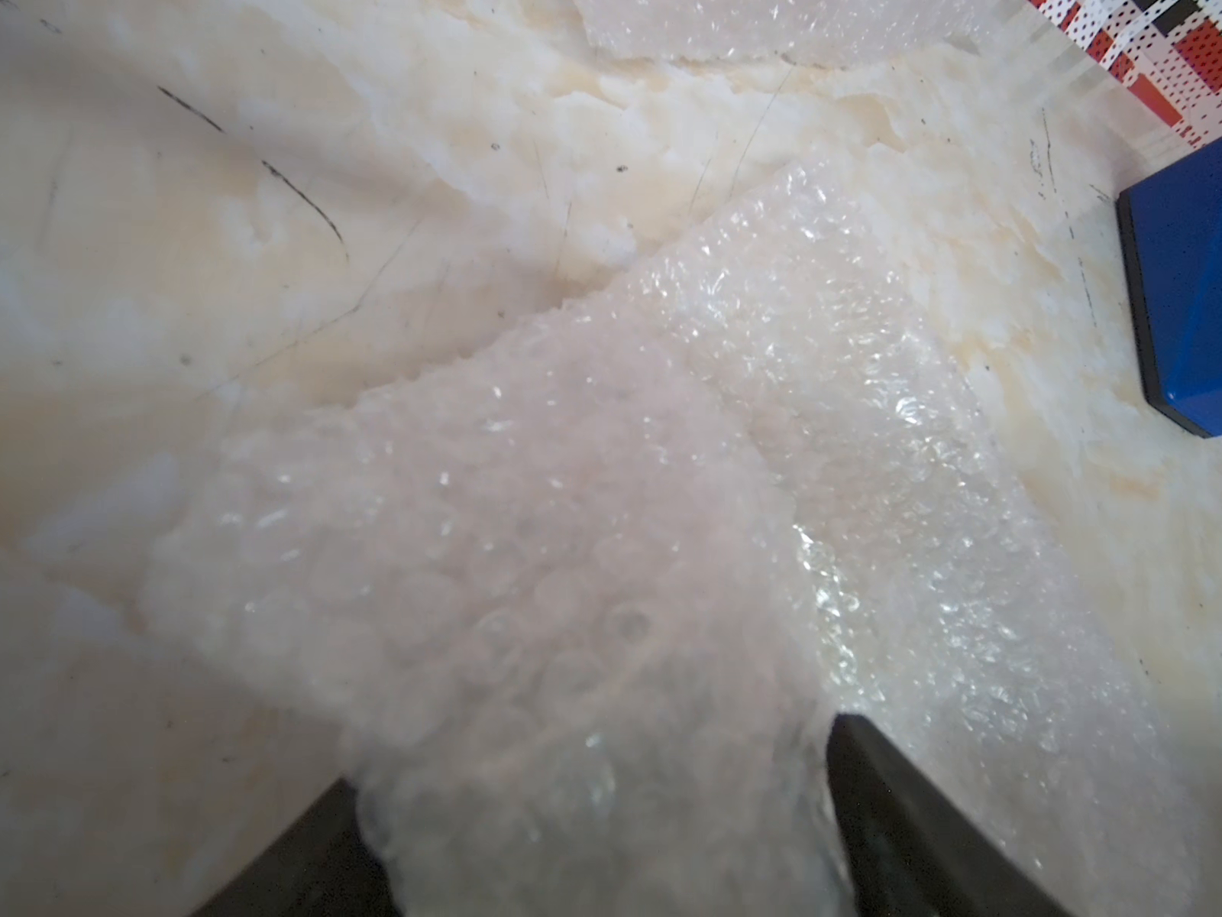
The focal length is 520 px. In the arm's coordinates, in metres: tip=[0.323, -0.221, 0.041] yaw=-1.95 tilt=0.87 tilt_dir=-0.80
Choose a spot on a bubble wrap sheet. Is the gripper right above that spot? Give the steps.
Bubble wrap sheet: at (826, 33)
Going straight down, the gripper lands at: (571, 718)
Offset right in the picture ≈ 0.106 m
Offset up in the picture ≈ 0.254 m
Picture right, in the arm's axes = (cos(yaw), sin(yaw)) = (cos(-1.95), sin(-1.95)) = (-0.370, -0.929)
Picture up, in the arm's axes = (-sin(yaw), cos(yaw)) = (0.929, -0.370)
Move = offset right · picture right + offset up · picture up = 0.106 · (-0.370, -0.929) + 0.254 · (0.929, -0.370) = (0.197, -0.192) m
Goal = tip + move = (0.323, -0.221) + (0.197, -0.192) = (0.520, -0.413) m
Length of the move = √(0.197² + (-0.192)²) = 0.275 m
Lined up (within 0.02 m)? 0.275 ≥ 0.02, so no
